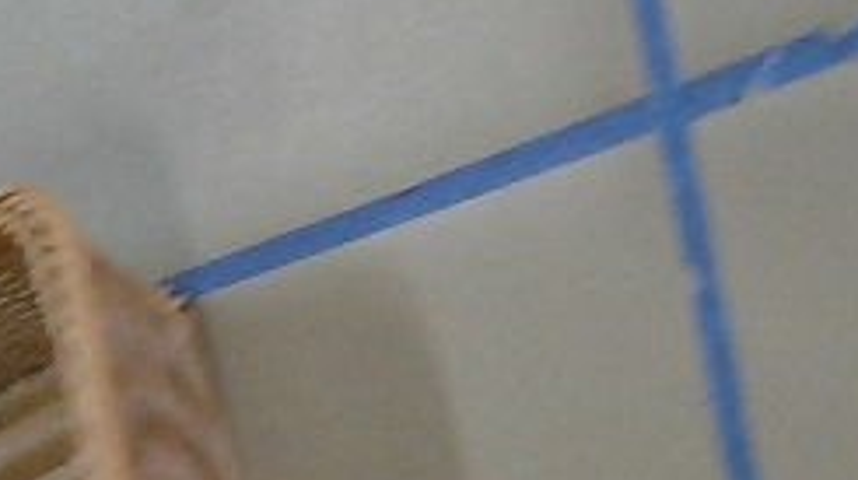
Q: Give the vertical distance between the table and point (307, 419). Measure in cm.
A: 0.0 cm
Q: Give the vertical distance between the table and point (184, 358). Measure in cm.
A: 1.9 cm
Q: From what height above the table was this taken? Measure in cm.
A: 34.0 cm
